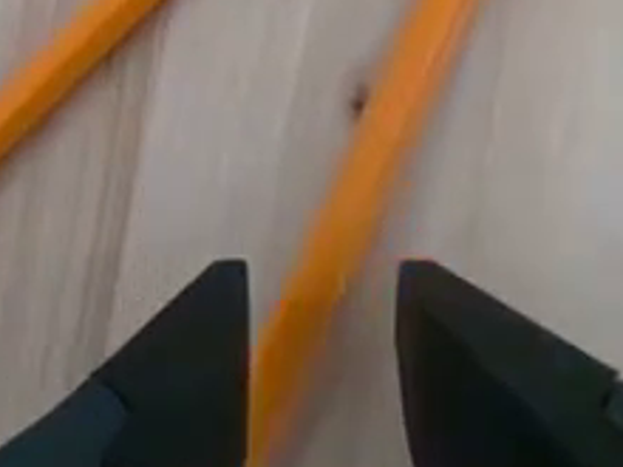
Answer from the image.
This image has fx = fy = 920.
1. Identify whichever of the spot at (x=219, y=256) and the spot at (x=179, y=349) lies farther from the camera.
the spot at (x=219, y=256)
2. distance from camera to the spot at (x=547, y=253) in centimetres?
approx. 12.0 centimetres
3. How far away does the spot at (x=477, y=236) sit from the point where this was shot in centimetres?
approx. 12.1 centimetres
4. distance camera the spot at (x=168, y=250)
Answer in centimetres.
approx. 12.4 centimetres
5. Tell me the distance from the viewpoint to the spot at (x=267, y=267). Answer in centimetres.
approx. 12.3 centimetres
6. For the log: distance between the spot at (x=547, y=253) and the spot at (x=267, y=267) in centimetres?
approx. 3.6 centimetres
7. How much distance separates the camera from the spot at (x=276, y=43) in centimetres?
approx. 12.7 centimetres
